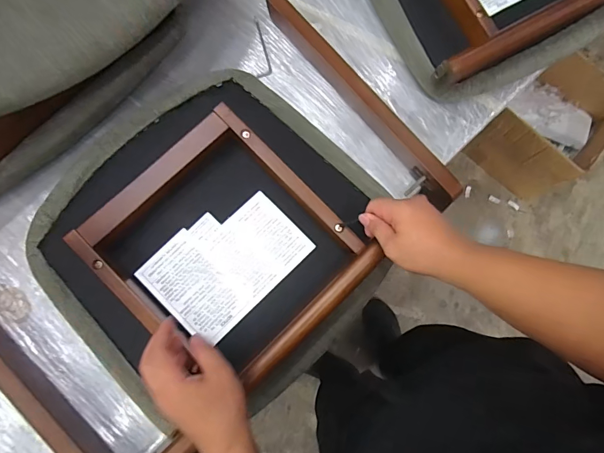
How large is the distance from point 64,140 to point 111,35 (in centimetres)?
21.2

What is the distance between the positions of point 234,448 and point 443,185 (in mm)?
527

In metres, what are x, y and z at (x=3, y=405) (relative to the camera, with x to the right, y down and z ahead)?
(-0.439, 0.263, 0.601)

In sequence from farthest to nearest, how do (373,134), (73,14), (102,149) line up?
(373,134), (102,149), (73,14)

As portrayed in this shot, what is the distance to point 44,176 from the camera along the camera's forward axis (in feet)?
2.192

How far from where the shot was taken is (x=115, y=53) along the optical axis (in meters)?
0.544

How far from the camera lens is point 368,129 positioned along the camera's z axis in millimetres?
700

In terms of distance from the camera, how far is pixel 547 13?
60.7cm

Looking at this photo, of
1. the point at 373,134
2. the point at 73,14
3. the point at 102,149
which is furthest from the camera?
the point at 373,134

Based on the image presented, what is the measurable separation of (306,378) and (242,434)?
104.9 cm

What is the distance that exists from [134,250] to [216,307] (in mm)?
145

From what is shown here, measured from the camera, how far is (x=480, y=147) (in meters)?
0.693

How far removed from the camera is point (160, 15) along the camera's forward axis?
0.568 metres

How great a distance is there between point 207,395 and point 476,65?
633 millimetres

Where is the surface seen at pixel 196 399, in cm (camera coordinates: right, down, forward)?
(-10.9, 17.9, 41.2)

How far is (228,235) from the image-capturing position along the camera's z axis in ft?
1.965

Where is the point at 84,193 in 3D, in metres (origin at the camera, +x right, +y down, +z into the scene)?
(-0.326, -0.049, 0.612)

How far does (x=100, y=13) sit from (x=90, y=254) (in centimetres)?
31.4

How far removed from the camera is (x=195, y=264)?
0.590 m

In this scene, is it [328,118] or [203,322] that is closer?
[203,322]

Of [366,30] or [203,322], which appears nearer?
[203,322]

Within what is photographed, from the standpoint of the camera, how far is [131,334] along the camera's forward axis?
58.8cm
